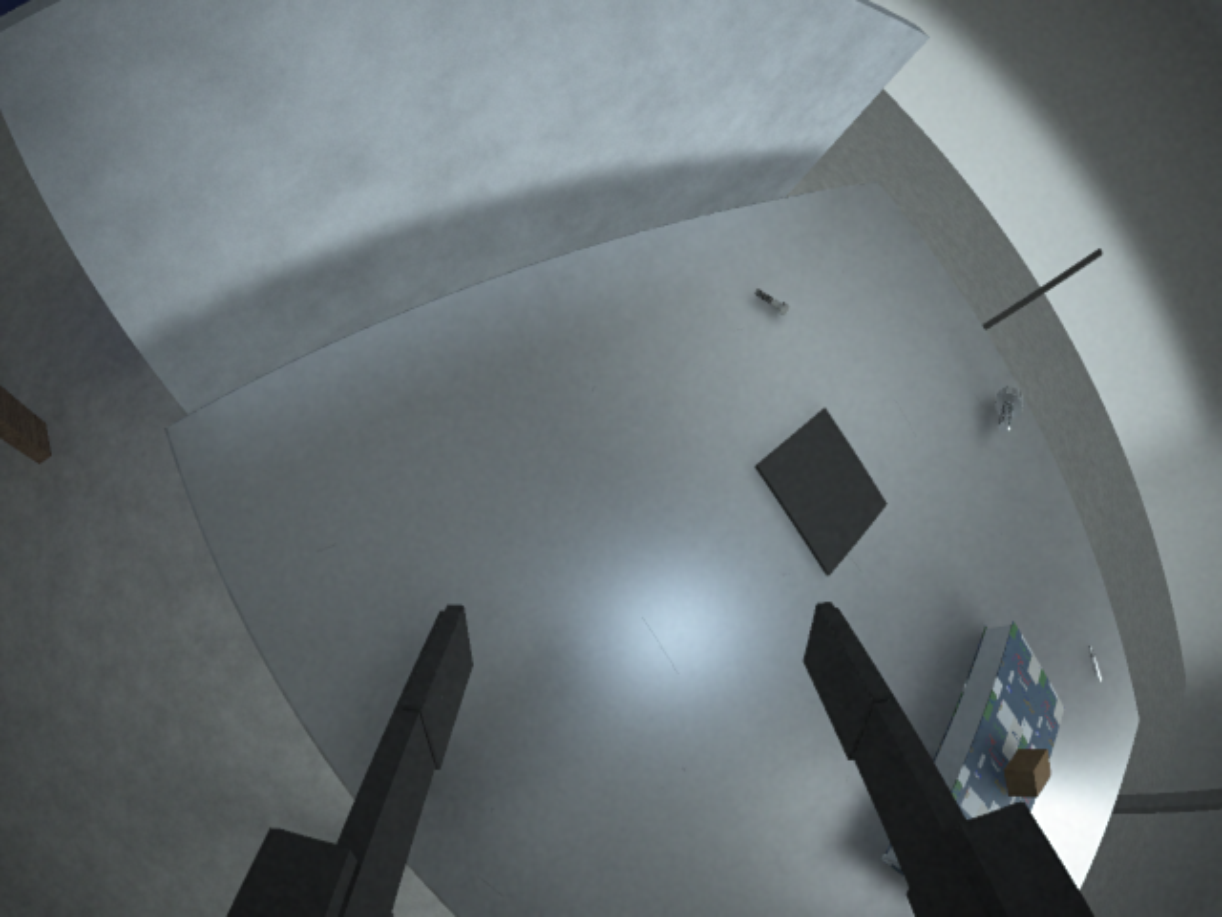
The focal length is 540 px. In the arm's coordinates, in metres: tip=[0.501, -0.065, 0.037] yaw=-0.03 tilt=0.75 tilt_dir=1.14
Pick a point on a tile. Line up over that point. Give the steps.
Tile: pixel (823, 490)
Spot straight below the gripper: (563, 642)
Error right in the image: about 0.149 m
Error up in the image: about 0.081 m
Image right, in the arm's axes = (cos(yaw), sin(yaw)) = (cos(-0.03), sin(-0.03)) = (1.000, -0.030)
Image up, in the arm's axes = (-sin(yaw), cos(yaw)) = (0.030, 1.000)
Move = error right * image right + error up * image up = 0.149 * (1.000, -0.030) + 0.081 * (0.030, 1.000) = (0.151, 0.077) m
Goal = tip + move = (0.501, -0.065) + (0.151, 0.077) = (0.652, 0.012) m
Distance to move = sqrt(0.151^2 + 0.077^2) = 0.169 m
Already lined up (within 0.02 m)? 0.169 >= 0.02, so no
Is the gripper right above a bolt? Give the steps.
Bolt: pixel (772, 300)
Spot straight below the gripper: (563, 642)
Error right in the image: about 0.127 m
Error up in the image: about 0.204 m
Image right, in the arm's axes = (cos(yaw), sin(yaw)) = (cos(-0.03), sin(-0.03)) = (1.000, -0.030)
Image up, in the arm's axes = (-sin(yaw), cos(yaw)) = (0.030, 1.000)
Move = error right * image right + error up * image up = 0.127 * (1.000, -0.030) + 0.204 * (0.030, 1.000) = (0.133, 0.200) m
Goal = tip + move = (0.501, -0.065) + (0.133, 0.200) = (0.634, 0.135) m
Distance to move = sqrt(0.133^2 + 0.200^2) = 0.240 m
Lined up (within 0.02 m)? 0.240 >= 0.02, so no
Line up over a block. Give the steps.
Block: pixel (1028, 772)
Spot straight below the gripper: (563, 642)
Error right in the image: about 0.294 m
Error up in the image: about -0.112 m
Image right, in the arm's axes = (cos(yaw), sin(yaw)) = (cos(-0.03), sin(-0.03)) = (1.000, -0.030)
Image up, in the arm's axes = (-sin(yaw), cos(yaw)) = (0.030, 1.000)
Move = error right * image right + error up * image up = 0.294 * (1.000, -0.030) + (-0.112) * (0.030, 1.000) = (0.291, -0.121) m
Goal = tip + move = (0.501, -0.065) + (0.291, -0.121) = (0.792, -0.186) m
Distance to move = sqrt(0.291^2 + (-0.121)^2) = 0.315 m
Already lined up (within 0.02 m)? 0.315 >= 0.02, so no
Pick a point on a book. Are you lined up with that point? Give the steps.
Book: pixel (995, 725)
Spot straight below the gripper: (563, 642)
Error right in the image: about 0.280 m
Error up in the image: about -0.075 m
Image right, in the arm's axes = (cos(yaw), sin(yaw)) = (cos(-0.03), sin(-0.03)) = (1.000, -0.030)
Image up, in the arm's axes = (-sin(yaw), cos(yaw)) = (0.030, 1.000)
Move = error right * image right + error up * image up = 0.280 * (1.000, -0.030) + (-0.075) * (0.030, 1.000) = (0.278, -0.083) m
Goal = tip + move = (0.501, -0.065) + (0.278, -0.083) = (0.779, -0.148) m
Distance to move = sqrt(0.278^2 + (-0.083)^2) = 0.290 m
Lined up (within 0.02 m)? 0.290 >= 0.02, so no
